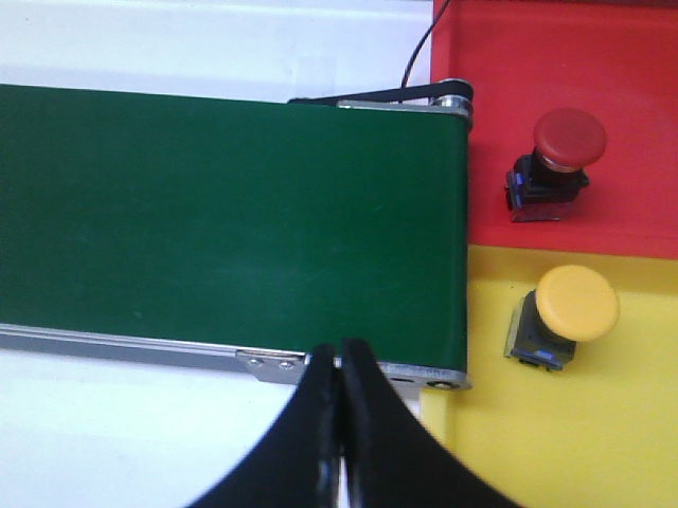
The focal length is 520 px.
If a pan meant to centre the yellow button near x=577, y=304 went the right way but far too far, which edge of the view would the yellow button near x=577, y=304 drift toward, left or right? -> Left.
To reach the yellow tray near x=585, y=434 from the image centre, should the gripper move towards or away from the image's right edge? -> Towards.
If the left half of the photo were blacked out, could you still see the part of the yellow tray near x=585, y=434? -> Yes.
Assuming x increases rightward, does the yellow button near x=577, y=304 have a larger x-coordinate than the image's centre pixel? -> Yes.
